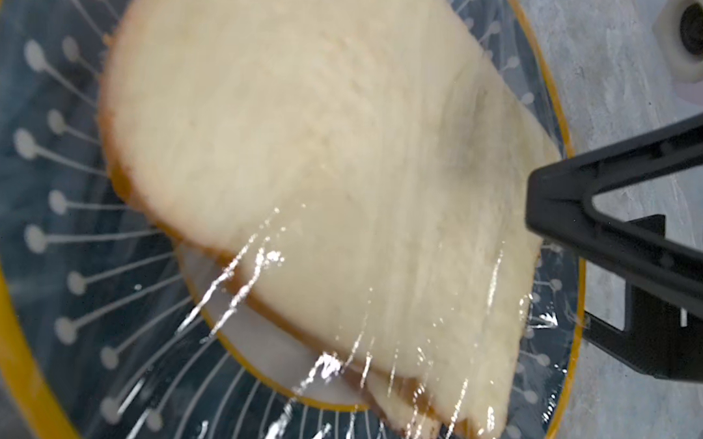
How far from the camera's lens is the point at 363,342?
0.108 metres

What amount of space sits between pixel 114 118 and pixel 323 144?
1.68 inches

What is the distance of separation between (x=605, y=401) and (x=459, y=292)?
19.9 cm

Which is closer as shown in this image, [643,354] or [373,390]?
[373,390]

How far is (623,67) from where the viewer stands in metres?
0.362

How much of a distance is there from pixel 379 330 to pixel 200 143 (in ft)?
0.195

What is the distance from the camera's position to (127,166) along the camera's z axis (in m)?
0.084

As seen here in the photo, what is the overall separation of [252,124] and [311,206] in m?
0.021

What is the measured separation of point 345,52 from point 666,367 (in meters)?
0.175

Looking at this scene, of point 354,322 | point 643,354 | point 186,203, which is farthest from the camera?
point 643,354

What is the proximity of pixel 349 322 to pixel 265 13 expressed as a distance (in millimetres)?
69

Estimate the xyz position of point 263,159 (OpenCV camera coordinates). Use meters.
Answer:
(-0.019, -0.012, 0.097)

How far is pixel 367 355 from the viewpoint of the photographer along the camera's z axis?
0.356ft

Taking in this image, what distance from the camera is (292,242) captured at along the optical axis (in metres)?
0.099

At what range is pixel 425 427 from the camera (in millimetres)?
121

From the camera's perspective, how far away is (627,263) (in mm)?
97

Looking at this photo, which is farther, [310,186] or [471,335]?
[471,335]

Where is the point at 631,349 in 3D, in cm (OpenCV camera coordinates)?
(12.0, 5.2, 17.8)

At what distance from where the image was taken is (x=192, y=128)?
0.089 meters

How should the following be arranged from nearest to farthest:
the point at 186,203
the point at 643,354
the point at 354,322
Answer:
the point at 186,203 → the point at 354,322 → the point at 643,354

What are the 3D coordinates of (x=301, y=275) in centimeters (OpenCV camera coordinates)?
(-1.1, 1.2, 9.9)

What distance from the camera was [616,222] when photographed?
3.91 inches
